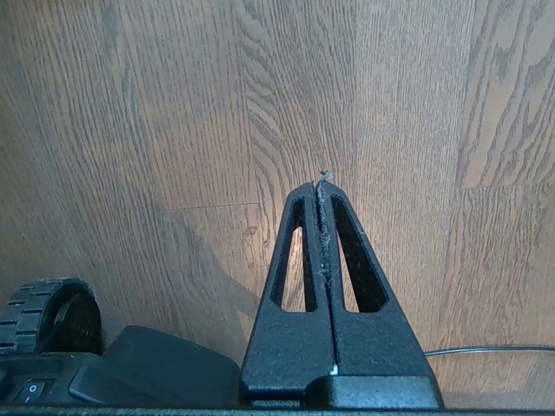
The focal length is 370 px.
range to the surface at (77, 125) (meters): 0.45
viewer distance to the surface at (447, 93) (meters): 0.42
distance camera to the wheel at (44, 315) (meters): 0.44
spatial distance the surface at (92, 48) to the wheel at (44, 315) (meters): 0.31
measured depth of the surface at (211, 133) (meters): 0.45
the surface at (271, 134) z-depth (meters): 0.45
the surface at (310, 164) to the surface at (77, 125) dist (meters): 0.28
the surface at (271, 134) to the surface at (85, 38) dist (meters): 0.23
